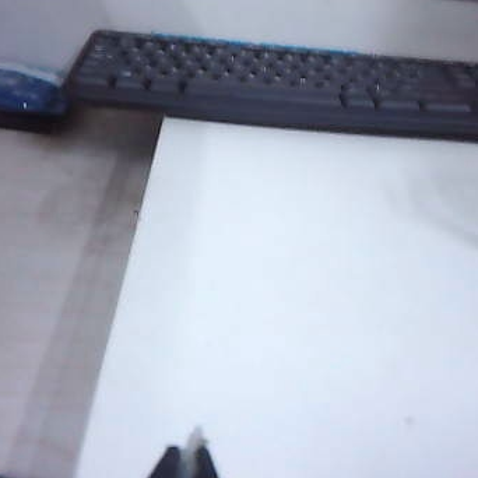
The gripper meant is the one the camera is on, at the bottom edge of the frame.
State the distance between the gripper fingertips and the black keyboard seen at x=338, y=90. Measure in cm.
40.2
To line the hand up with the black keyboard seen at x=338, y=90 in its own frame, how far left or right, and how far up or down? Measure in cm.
7.0 to the right, then 6.8 down
